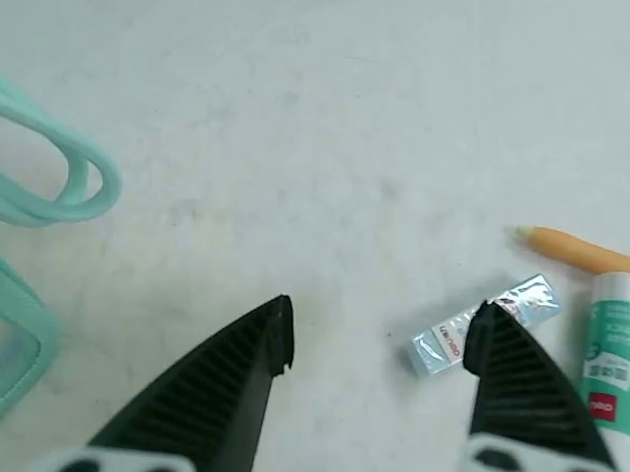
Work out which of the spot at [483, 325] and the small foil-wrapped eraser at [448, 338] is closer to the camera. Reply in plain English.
When the spot at [483, 325] and the small foil-wrapped eraser at [448, 338] are compared by distance to the camera, the closer is the spot at [483, 325].

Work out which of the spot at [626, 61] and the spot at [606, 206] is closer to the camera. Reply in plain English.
When the spot at [626, 61] and the spot at [606, 206] are compared by distance to the camera, the closer is the spot at [606, 206].

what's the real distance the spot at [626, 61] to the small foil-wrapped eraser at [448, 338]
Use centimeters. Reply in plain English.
The spot at [626, 61] and the small foil-wrapped eraser at [448, 338] sit about 18.8 centimeters from each other.

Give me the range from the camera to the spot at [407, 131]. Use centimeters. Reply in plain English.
The depth of the spot at [407, 131] is 23.6 centimeters.

